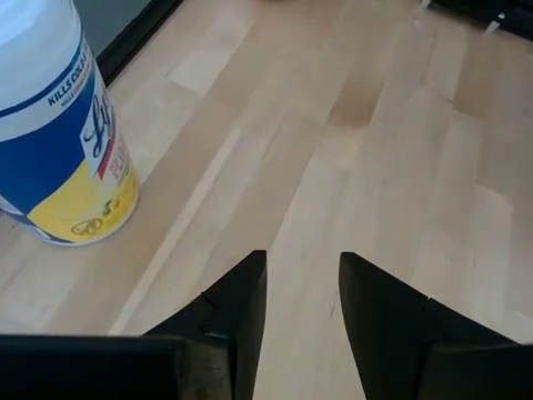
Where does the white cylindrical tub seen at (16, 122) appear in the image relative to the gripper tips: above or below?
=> The white cylindrical tub seen at (16, 122) appears above the gripper tips in the image.
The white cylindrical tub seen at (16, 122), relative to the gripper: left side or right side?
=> Easy: left.
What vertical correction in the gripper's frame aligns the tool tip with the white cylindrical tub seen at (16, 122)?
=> The gripper should go 0.033 metres up.
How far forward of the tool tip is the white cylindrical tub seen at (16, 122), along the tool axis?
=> 0.083 metres or so.
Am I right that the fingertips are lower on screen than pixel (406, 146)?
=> Yes.
